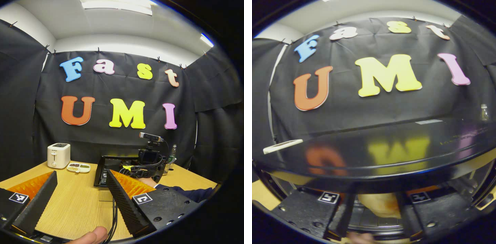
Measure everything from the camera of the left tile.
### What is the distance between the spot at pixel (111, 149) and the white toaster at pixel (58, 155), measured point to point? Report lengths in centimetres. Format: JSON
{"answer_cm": 45.7}

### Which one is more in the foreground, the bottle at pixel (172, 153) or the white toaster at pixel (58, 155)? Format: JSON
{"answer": "white toaster"}

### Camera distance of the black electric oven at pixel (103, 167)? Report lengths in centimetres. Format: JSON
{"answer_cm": 41.2}

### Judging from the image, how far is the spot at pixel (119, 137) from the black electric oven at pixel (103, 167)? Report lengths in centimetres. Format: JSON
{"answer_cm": 50.0}

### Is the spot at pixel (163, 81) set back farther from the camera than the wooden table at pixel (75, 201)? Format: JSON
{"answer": true}

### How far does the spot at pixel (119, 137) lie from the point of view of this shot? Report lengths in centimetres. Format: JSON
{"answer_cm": 90.5}

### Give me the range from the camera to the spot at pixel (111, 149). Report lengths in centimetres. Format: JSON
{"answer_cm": 87.6}

